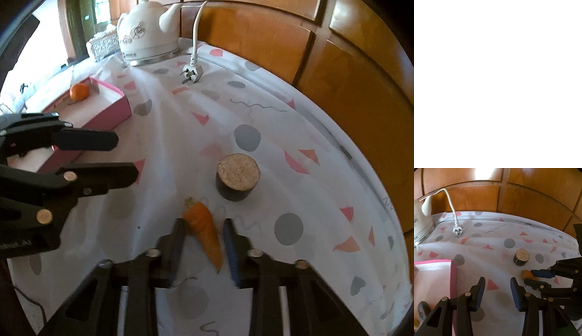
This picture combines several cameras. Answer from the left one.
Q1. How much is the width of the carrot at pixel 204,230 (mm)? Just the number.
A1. 18

